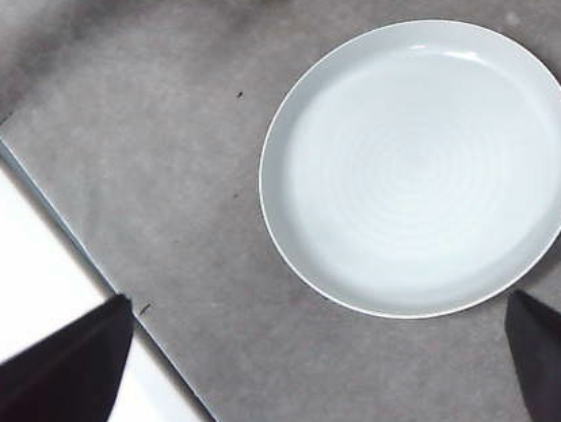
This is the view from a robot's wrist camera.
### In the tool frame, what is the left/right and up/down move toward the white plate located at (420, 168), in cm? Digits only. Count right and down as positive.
+6.0, +6.2

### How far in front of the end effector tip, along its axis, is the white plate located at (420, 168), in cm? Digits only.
23.4

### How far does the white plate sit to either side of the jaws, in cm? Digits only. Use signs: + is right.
+6.0

